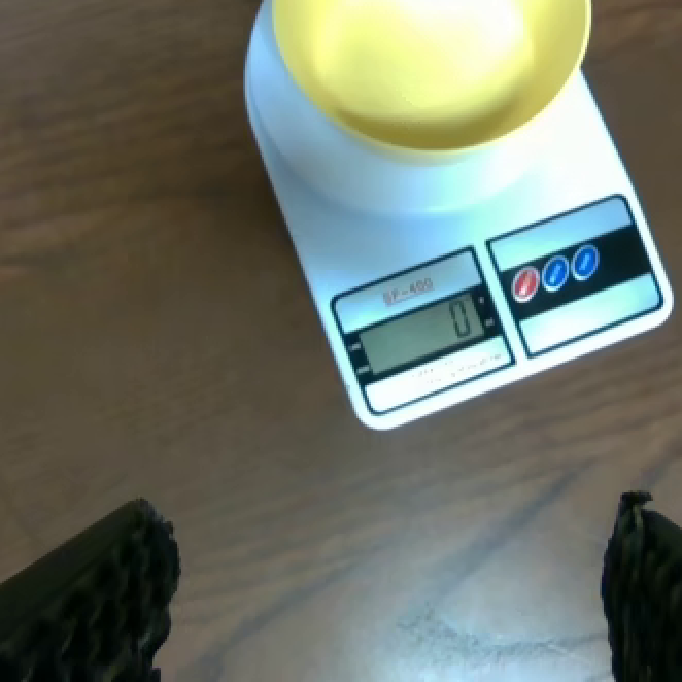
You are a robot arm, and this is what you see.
Is the display less than 40 centimetres from where the fingers end?
[a] Yes [b] No
[a] Yes

Report the distance the white plastic scale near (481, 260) lies ahead of the fingertips along the gripper's heading.
[a] 20 centimetres [b] 5 centimetres [c] 2 centimetres [d] 10 centimetres
[a] 20 centimetres

What planar nudge makes the fingers point straight at the pale-yellow bowl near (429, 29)?
[a] right 1 centimetre, down 5 centimetres [b] right 1 centimetre, up 5 centimetres
[b] right 1 centimetre, up 5 centimetres

Along the approach vector, what's the offset from the TCP to the pale-yellow bowl?
[a] 51 centimetres [b] 24 centimetres
[b] 24 centimetres

lateral offset of the white plastic scale from the gripper fingers?
[a] left 4 centimetres [b] right 4 centimetres
[b] right 4 centimetres

